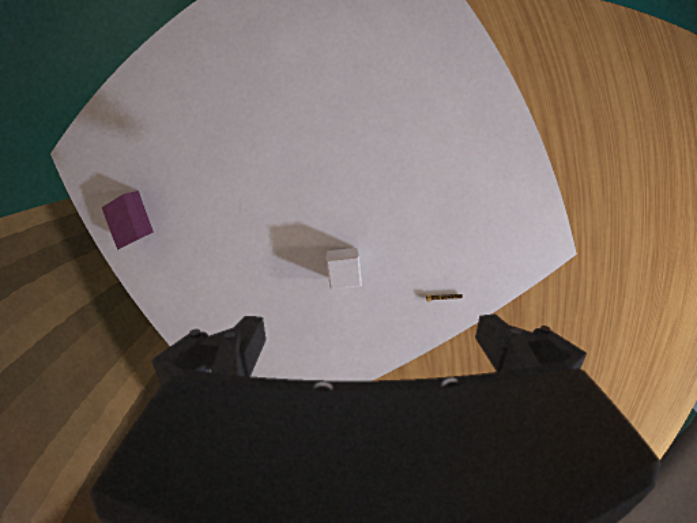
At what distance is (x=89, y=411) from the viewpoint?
0.35 meters

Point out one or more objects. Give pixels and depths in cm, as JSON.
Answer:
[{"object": "cube", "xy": [343, 268], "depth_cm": 20.7}, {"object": "bolt", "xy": [443, 297], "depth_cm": 23.8}, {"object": "block", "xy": [127, 219], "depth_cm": 18.8}]

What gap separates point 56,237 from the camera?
0.38 m

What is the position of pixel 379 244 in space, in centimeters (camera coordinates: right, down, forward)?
(2.3, -1.3, 22.6)

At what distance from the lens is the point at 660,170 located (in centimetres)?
21.2

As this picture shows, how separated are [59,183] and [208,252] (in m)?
1.24

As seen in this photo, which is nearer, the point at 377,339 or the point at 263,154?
the point at 263,154

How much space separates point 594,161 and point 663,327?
13.47 inches

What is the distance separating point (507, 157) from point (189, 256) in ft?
0.87

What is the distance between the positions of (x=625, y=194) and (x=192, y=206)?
40.9 cm

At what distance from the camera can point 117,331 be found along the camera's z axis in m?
0.50

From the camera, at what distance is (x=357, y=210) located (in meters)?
0.22

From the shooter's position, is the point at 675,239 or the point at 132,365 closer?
the point at 675,239

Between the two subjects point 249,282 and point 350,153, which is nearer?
point 350,153

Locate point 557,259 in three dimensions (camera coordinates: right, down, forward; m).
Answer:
(0.194, -0.002, 0.238)

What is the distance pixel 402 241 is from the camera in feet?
0.74

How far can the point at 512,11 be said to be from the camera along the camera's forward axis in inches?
6.57

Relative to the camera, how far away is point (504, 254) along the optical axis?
0.767ft
